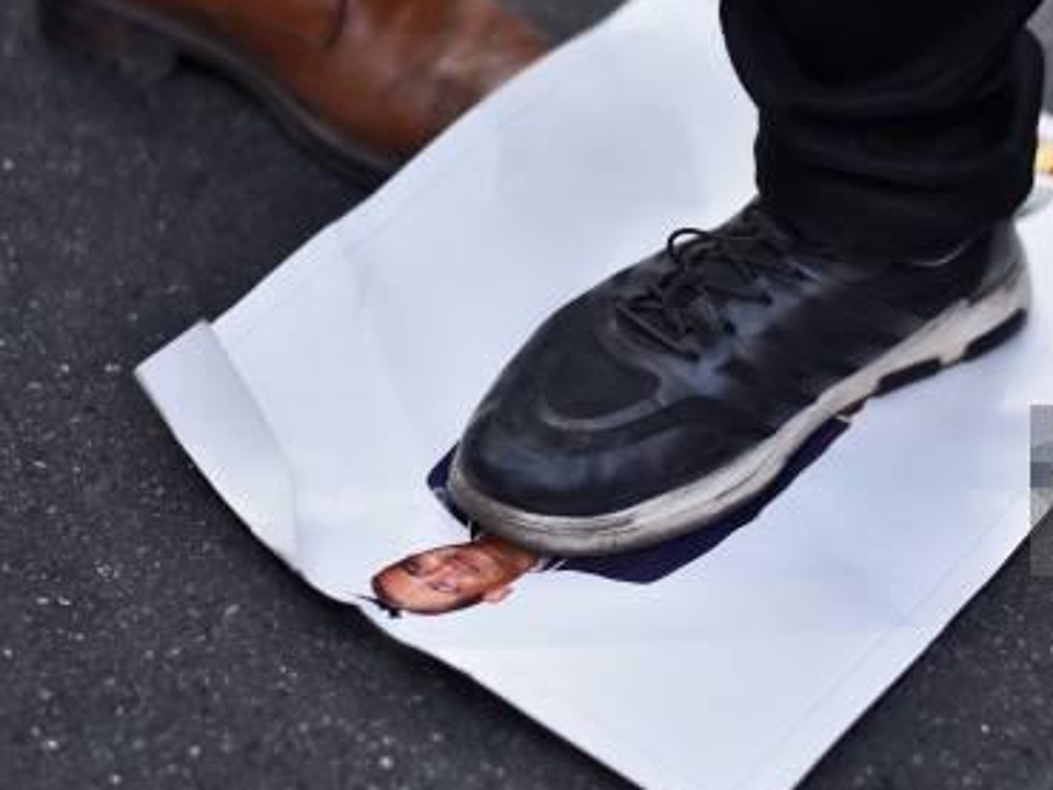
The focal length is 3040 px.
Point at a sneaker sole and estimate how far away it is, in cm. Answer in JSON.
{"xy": [774, 449], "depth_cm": 134.2}
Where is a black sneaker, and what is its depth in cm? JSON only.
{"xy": [714, 380], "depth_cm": 131.9}
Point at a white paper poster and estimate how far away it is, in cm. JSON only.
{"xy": [766, 577], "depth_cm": 130.9}
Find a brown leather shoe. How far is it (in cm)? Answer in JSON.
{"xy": [281, 35], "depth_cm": 152.9}
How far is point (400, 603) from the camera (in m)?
1.278
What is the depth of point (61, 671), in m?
1.269
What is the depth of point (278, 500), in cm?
131.6
